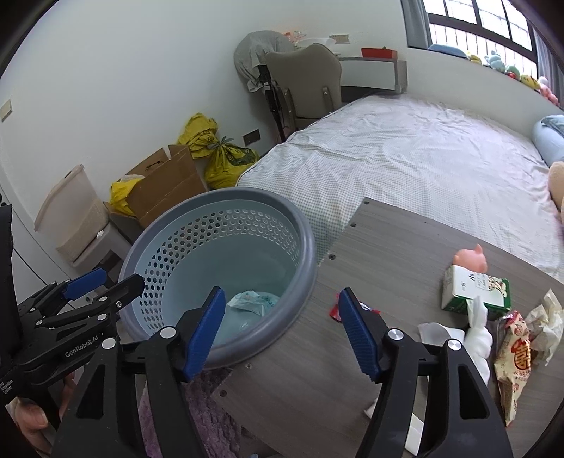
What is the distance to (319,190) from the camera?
0.47 meters

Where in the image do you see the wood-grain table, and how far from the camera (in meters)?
[388, 240], 0.236 meters

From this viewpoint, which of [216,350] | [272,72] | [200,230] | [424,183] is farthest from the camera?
[272,72]

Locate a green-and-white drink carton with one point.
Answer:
[474, 291]

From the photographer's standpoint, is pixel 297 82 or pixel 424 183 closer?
pixel 424 183

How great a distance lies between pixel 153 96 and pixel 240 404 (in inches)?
54.20

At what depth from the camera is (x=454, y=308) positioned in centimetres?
15.1

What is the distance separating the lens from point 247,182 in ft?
1.88

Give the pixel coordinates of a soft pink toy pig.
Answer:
(471, 257)

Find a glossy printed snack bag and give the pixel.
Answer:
[513,363]

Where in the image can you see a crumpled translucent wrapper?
(545, 321)

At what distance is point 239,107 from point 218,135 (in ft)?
0.91

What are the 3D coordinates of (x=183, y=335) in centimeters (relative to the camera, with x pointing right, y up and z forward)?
(-4.1, -4.0, 7.5)

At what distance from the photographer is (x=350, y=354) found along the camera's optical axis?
0.530 ft

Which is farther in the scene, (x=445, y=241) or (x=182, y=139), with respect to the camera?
(x=182, y=139)

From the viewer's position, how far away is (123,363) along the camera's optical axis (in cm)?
5.7

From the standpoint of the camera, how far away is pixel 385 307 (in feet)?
0.60

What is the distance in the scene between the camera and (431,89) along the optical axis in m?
0.99

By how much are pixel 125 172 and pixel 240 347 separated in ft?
4.03

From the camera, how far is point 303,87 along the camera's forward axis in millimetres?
1039

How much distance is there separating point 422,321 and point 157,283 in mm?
364

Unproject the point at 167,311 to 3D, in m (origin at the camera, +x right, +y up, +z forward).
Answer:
(-0.186, -0.123, 0.300)
